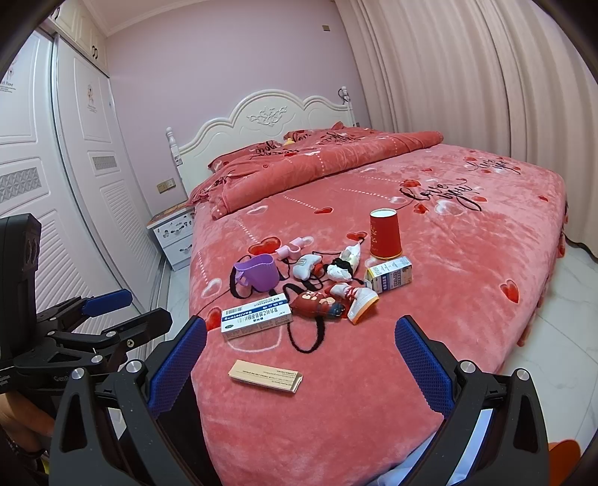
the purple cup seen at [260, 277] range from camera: 41 centimeters
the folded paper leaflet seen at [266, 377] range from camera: 25 centimeters
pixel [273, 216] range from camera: 78 centimeters
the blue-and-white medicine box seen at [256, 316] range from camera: 34 centimeters
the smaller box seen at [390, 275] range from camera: 33 centimeters
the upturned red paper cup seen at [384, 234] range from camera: 40 centimeters
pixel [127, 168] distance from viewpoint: 145 centimeters
